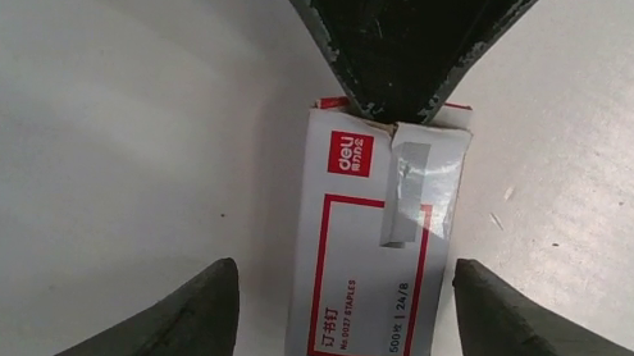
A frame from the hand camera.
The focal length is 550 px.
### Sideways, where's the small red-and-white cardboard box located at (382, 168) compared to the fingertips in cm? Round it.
1cm right

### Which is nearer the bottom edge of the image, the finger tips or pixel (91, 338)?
pixel (91, 338)

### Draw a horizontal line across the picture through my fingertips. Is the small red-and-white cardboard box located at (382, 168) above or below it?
above

